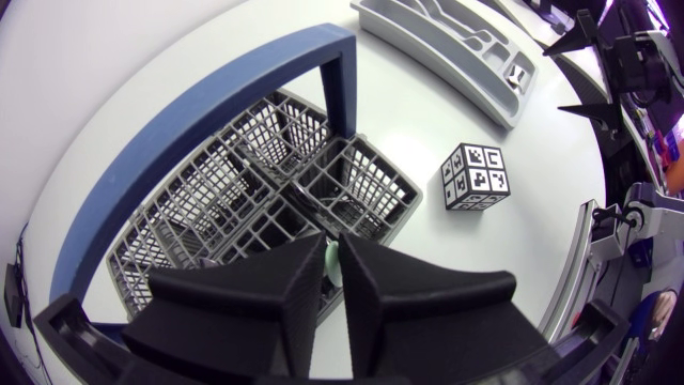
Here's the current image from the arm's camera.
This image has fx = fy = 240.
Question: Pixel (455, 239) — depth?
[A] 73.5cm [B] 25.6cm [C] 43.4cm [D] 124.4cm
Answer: [B] 25.6cm

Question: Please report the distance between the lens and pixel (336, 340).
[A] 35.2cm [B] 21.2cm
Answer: [B] 21.2cm

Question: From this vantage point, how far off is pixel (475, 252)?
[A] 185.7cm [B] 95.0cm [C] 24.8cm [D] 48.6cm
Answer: [C] 24.8cm

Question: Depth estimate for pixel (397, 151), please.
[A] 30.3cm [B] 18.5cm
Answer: [A] 30.3cm

